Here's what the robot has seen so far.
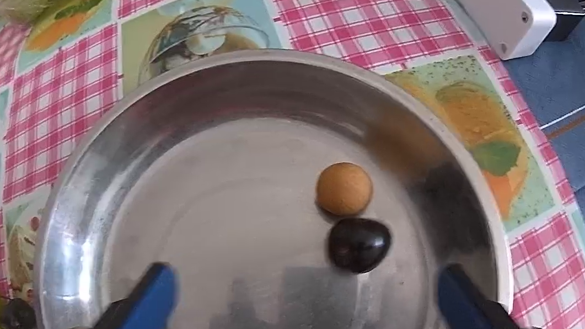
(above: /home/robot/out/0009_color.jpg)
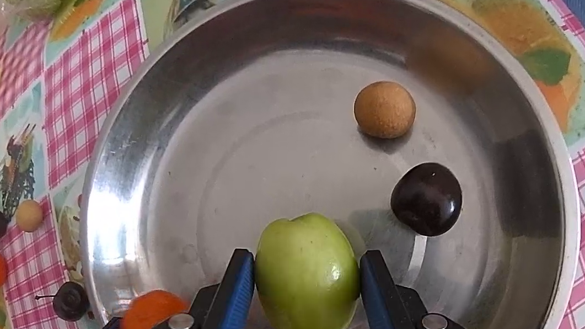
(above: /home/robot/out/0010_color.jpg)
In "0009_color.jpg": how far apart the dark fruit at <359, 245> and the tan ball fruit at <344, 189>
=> 1.1 in
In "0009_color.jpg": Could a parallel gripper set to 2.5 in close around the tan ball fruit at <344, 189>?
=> yes
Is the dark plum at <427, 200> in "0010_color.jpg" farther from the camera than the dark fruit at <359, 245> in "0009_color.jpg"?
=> no
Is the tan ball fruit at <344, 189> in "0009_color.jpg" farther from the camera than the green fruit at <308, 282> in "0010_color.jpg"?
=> yes
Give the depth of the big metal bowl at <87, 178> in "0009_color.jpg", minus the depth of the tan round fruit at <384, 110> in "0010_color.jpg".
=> 0.8 in
